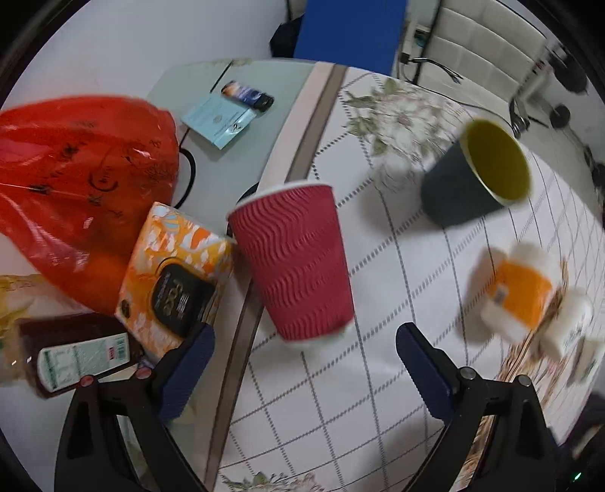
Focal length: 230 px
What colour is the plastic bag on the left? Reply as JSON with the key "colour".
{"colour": "red"}

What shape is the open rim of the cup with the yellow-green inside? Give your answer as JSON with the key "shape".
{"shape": "round"}

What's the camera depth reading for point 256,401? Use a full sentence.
Point 256,401 is at a depth of 23.6 centimeters.

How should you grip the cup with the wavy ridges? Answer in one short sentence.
Grip it gently around its sides so that it isn't crushed.

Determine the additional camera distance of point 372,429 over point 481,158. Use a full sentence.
The front-to-back separation from point 481,158 back to point 372,429 is 6.9 centimeters.

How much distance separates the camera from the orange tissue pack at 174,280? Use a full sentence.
The distance between the lens and the orange tissue pack at 174,280 is 19.1 centimeters.

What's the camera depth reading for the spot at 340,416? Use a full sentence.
The picture puts the spot at 340,416 at a depth of 22.5 centimeters.

